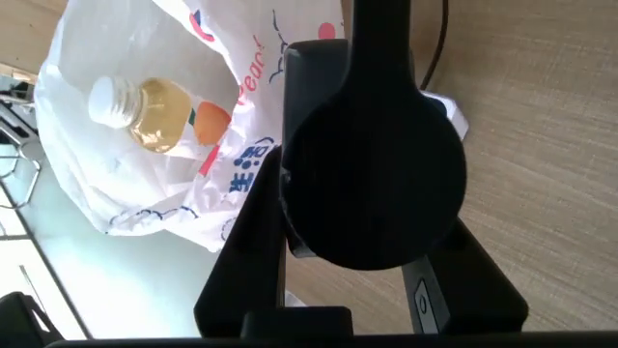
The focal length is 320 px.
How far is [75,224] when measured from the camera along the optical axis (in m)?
2.022

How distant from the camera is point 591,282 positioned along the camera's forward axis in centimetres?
20.9

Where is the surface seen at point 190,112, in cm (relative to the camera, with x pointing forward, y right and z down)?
(26.8, -10.2, -5.2)

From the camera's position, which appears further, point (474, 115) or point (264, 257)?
point (474, 115)

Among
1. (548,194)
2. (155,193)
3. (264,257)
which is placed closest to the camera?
(264,257)

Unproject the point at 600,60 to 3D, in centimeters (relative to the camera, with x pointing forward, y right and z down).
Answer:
(22.6, 20.9, -8.1)

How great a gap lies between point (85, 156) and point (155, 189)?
79 mm

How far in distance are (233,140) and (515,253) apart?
0.746 ft

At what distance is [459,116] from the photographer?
8.61 inches

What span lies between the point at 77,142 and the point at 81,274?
2.005m

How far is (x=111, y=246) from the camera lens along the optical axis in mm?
1757

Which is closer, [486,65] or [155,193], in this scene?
[486,65]

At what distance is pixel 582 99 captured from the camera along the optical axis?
22.7 centimetres

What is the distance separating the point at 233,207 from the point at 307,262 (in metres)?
0.102

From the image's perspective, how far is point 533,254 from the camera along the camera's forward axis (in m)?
0.228

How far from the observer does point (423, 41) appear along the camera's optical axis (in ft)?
0.975

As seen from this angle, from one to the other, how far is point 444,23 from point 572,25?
0.308 feet

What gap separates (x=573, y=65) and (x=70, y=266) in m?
2.505

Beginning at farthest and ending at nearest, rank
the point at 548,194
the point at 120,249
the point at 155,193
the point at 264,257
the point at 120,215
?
the point at 120,249
the point at 155,193
the point at 120,215
the point at 548,194
the point at 264,257

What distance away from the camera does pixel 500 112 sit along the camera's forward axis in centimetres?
25.4

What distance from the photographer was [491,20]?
0.882 feet

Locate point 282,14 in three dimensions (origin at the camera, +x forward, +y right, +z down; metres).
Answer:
(0.257, -0.023, -0.129)

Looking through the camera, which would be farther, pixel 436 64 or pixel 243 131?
pixel 436 64
